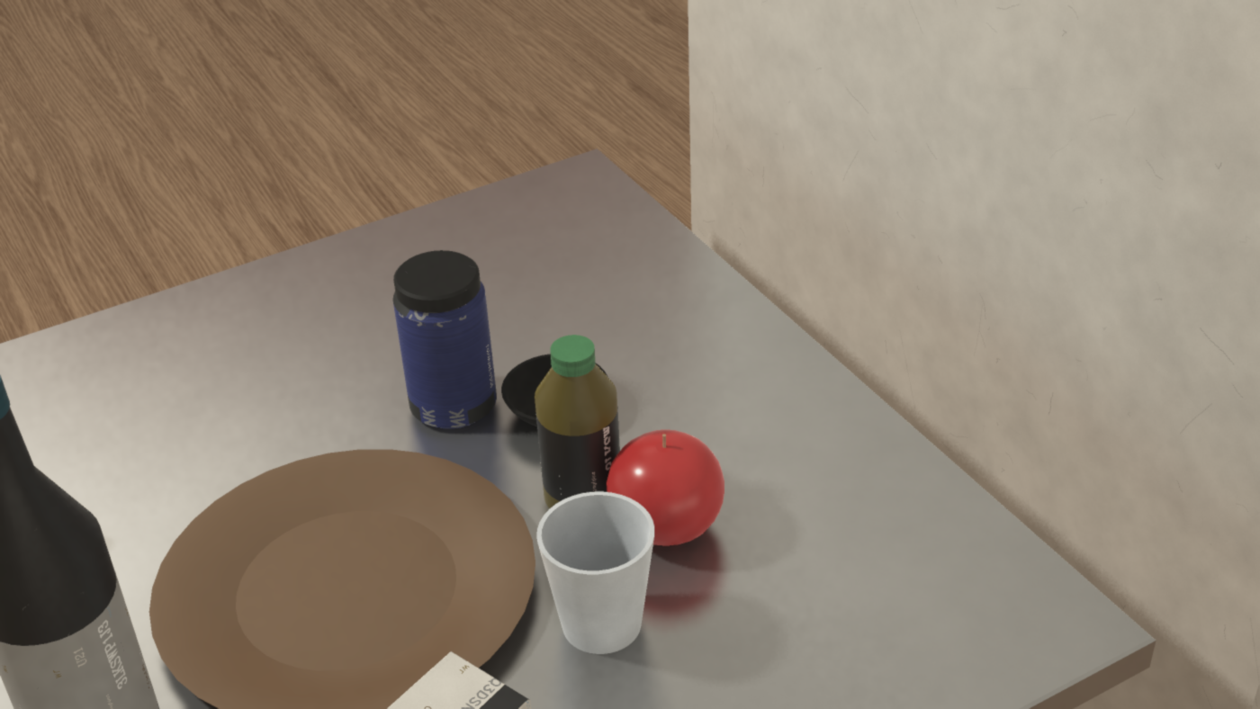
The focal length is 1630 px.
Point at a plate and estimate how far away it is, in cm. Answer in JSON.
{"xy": [340, 581], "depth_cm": 111.3}
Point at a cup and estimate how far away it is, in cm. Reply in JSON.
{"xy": [598, 544], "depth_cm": 107.4}
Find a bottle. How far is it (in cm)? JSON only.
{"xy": [575, 422], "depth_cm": 110.3}
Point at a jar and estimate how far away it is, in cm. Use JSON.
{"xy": [445, 339], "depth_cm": 118.4}
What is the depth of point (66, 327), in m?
1.365
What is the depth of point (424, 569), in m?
1.120
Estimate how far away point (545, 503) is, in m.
1.174
